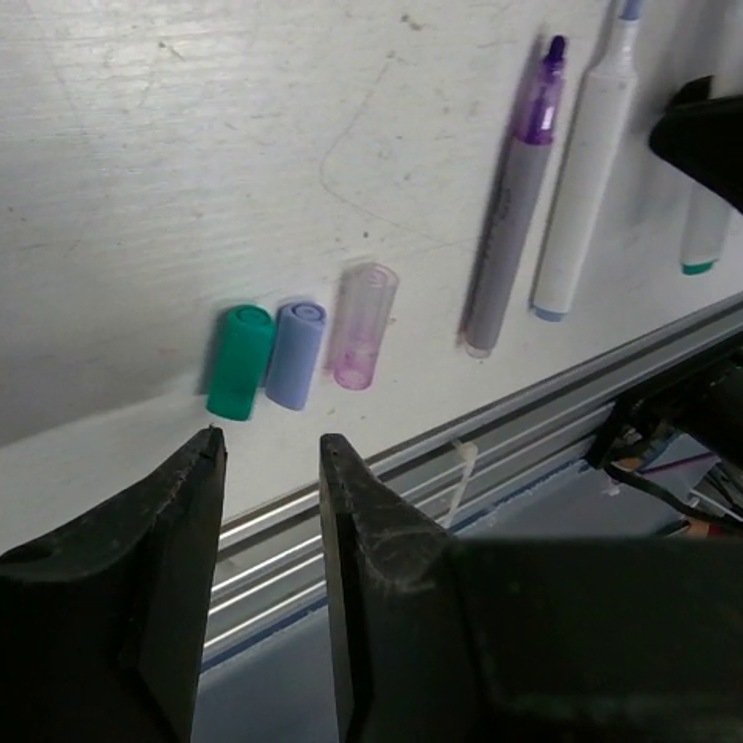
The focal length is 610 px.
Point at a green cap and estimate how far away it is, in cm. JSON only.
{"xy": [249, 328], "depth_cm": 15.3}
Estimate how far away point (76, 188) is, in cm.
11.5
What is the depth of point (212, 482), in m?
0.123
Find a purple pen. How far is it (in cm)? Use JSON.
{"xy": [528, 154], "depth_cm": 16.5}
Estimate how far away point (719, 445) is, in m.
0.399
